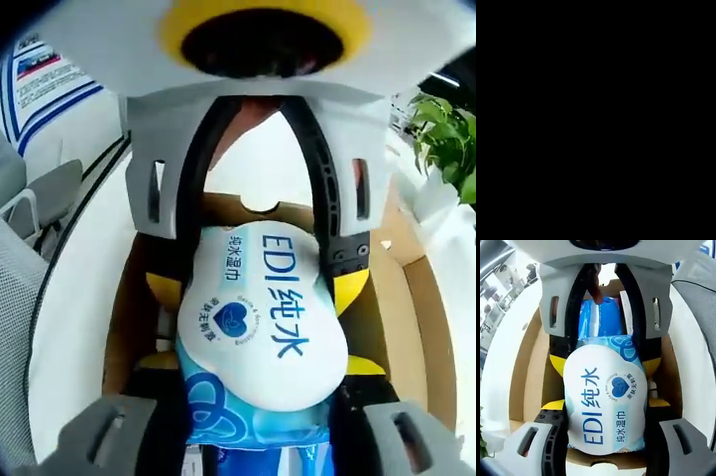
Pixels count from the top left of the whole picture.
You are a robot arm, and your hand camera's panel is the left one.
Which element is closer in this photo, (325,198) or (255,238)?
(325,198)

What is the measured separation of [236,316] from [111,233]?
212 mm

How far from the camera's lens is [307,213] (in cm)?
15.4

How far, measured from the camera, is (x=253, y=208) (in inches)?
10.68

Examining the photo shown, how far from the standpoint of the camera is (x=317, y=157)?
0.068m

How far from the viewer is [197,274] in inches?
4.04

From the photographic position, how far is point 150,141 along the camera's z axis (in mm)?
68

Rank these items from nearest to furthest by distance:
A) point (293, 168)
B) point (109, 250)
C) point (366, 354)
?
1. point (366, 354)
2. point (109, 250)
3. point (293, 168)

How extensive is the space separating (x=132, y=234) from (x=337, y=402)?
246mm

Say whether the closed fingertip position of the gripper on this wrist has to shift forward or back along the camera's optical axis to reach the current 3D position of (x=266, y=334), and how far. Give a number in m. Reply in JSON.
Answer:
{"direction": "back", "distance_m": 0.044}

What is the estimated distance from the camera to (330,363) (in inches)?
2.61

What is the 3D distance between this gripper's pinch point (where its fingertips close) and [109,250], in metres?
0.202

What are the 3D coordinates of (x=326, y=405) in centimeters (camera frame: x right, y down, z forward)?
(3.4, 6.8, 5.9)

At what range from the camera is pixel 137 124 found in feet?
0.208

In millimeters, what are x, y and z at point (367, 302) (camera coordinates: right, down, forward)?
(88, 44, 119)

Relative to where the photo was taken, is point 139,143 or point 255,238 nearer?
point 139,143

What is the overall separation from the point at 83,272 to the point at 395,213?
326 mm

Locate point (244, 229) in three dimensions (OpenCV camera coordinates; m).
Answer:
(0.004, -0.005, 0.124)

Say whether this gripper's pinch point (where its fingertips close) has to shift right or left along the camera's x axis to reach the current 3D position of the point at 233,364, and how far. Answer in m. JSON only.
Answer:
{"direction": "left", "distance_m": 0.027}

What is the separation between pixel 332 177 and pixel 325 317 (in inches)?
2.39

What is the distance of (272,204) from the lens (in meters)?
0.281

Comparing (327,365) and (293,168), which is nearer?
(327,365)

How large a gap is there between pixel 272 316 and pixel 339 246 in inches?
1.66

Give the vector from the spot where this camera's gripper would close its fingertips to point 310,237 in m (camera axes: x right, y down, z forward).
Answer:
(0.019, -0.067, 0.001)

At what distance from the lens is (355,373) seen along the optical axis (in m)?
0.066

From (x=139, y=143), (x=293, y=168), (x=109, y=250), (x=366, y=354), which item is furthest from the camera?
(x=293, y=168)

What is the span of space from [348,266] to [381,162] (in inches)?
1.96
